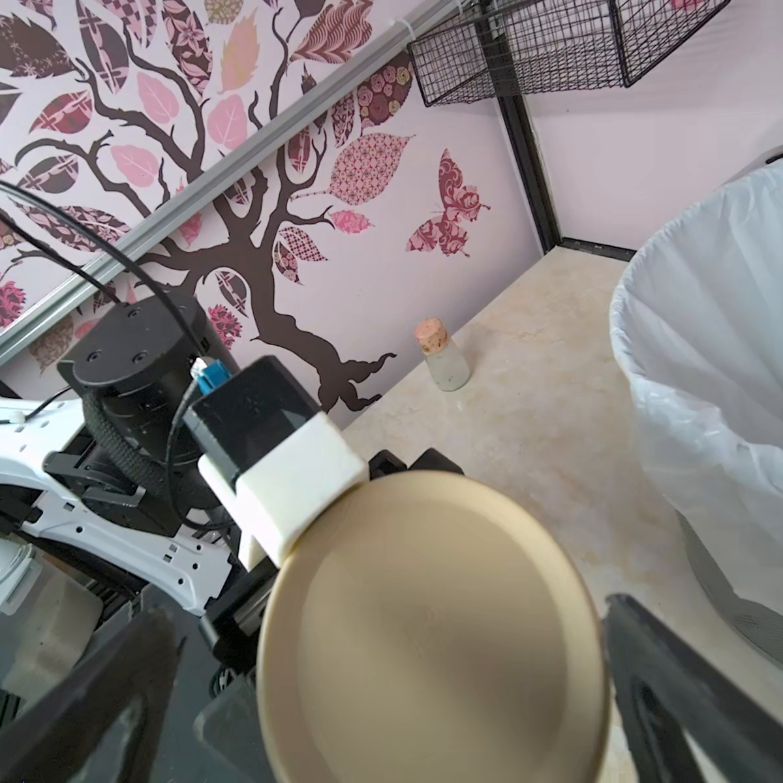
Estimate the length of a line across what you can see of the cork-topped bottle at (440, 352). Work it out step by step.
Real size ≈ 12.4 cm
Endpoints: (424, 320), (458, 387)
Apparent size = √((458 − 424)² + (387 − 320)²) = 75 px
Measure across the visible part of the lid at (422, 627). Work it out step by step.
Real size ≈ 7.6 cm
Endpoints: (262, 627), (598, 627)
Apparent size = 598 − 262 = 336 px
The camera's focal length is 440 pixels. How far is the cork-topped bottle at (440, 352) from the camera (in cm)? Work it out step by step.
Depth = focal length × real size ÷ apparent size = 440 × 12.4 ÷ 75 = 72.7 cm
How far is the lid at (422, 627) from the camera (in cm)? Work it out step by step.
Depth = focal length × real size ÷ apparent size = 440 × 7.6 ÷ 336 = 10.0 cm
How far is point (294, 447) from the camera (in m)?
0.118
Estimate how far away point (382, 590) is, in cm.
10.7
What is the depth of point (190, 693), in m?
0.596
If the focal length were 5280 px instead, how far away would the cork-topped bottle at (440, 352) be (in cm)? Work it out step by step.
Depth = focal length × real size ÷ apparent size = 5280 × 12.4 ÷ 75 = 873.0 cm
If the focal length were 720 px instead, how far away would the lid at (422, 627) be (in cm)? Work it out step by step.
Depth = focal length × real size ÷ apparent size = 720 × 7.6 ÷ 336 = 16.3 cm
